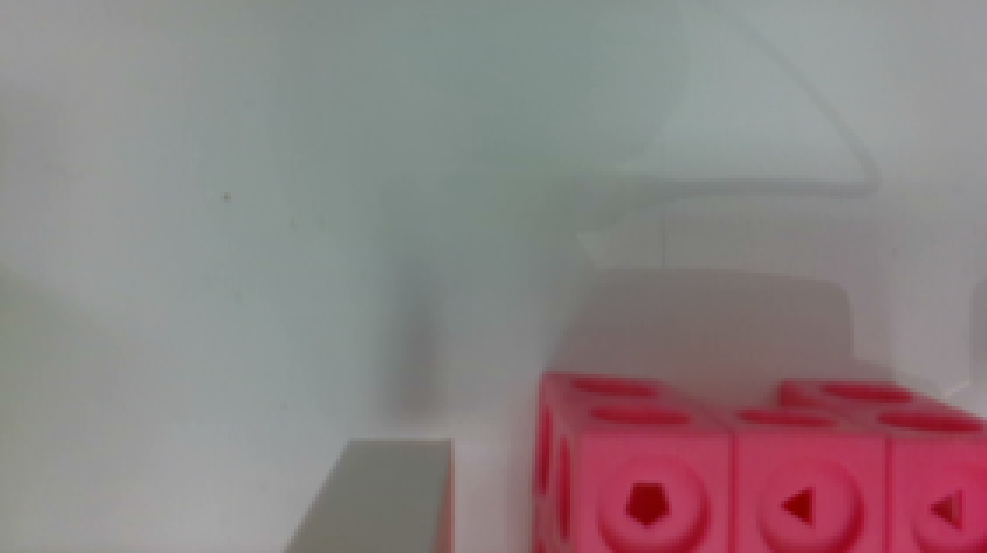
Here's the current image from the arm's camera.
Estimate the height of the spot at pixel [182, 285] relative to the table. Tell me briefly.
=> It's 0.0 centimetres up.
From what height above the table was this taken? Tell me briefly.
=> The camera is at 16.9 centimetres.
